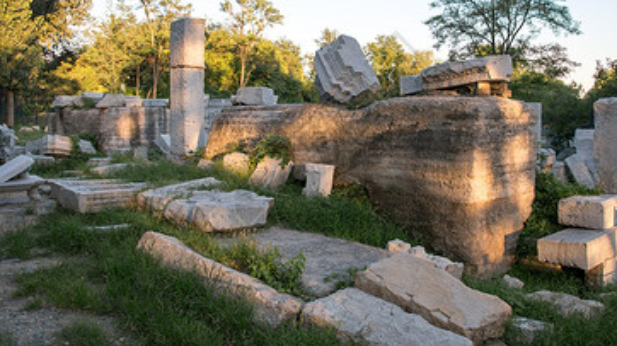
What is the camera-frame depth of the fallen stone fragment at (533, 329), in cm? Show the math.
Edges: (510, 322), (551, 330)
Real size across the view ≈ 28.1 cm
Apparent size = √((551 - 510)² + (330 - 322)²) = 42 px
Focal length ≈ 450 px
Depth = focal length × real size / apparent size = 450 × 28.1 / 42 = 301.1 cm
